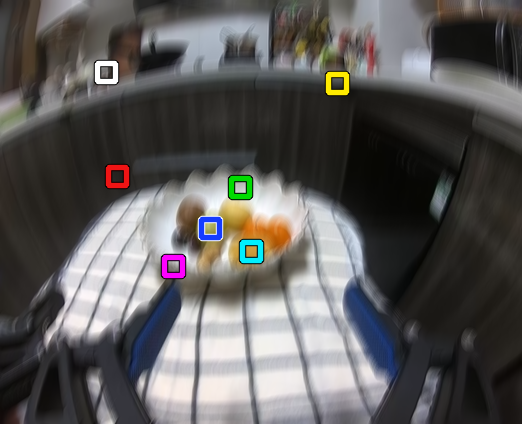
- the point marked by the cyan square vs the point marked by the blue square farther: point marked by the blue square
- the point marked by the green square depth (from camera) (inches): 19.1
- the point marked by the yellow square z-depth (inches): 30.6
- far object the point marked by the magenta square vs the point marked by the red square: point marked by the red square
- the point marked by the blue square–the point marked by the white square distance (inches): 62.8
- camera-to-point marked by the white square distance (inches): 42.5
